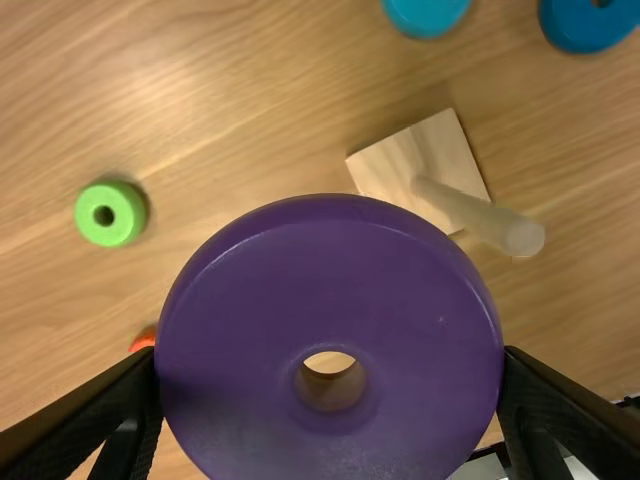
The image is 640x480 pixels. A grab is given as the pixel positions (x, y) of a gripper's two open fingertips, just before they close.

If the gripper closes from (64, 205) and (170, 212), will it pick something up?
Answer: Yes

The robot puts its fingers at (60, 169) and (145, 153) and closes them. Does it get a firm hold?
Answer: No

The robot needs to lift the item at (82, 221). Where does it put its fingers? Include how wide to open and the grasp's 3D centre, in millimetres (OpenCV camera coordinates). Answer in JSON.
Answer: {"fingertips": [[101, 169], [133, 254]], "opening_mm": 72, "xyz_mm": [-166, -20, 313]}

